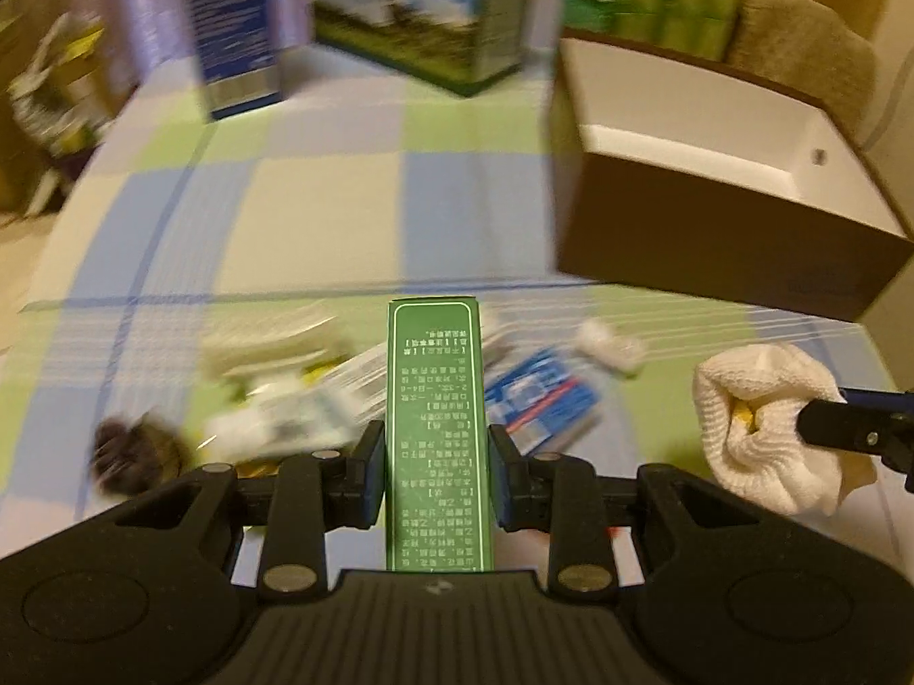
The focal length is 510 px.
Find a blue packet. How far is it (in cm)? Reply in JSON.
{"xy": [543, 398], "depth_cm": 29.1}
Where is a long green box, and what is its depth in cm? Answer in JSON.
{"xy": [437, 411], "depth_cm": 14.7}
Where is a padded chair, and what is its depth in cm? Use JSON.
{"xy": [804, 53], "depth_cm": 60.7}
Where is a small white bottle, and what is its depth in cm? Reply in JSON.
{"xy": [611, 344], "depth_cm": 32.8}
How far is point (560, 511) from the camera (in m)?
0.08
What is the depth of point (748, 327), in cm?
37.4
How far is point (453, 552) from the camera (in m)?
0.13
